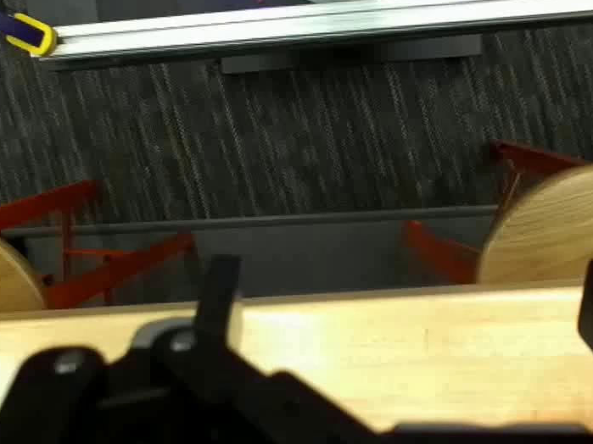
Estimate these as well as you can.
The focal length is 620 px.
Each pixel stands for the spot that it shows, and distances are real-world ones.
(1) Please estimate how far the spot at <459, 186> lies from the spot at <534, 73>.
Solution: Estimated: 33.0 cm.
(2) Tell me the distance from the camera to the spot at <141, 13>.
Solution: Roughly 62.4 cm from the viewpoint.
(3) nearer the camera? the spot at <234, 2> or the spot at <534, 73>
Solution: I'd say the spot at <234, 2>.
(4) Now find how far the spot at <224, 280> is from the spot at <395, 121>.
Solution: About 147.7 cm, straight-line.
(5) For this photo, is the spot at <224, 280> or the spot at <459, 186> closer to the camera?
Solution: The spot at <224, 280> is nearer the lens.
(6) Which one's nearer, the spot at <395, 121> or the spot at <422, 329>?
Solution: The spot at <422, 329>.
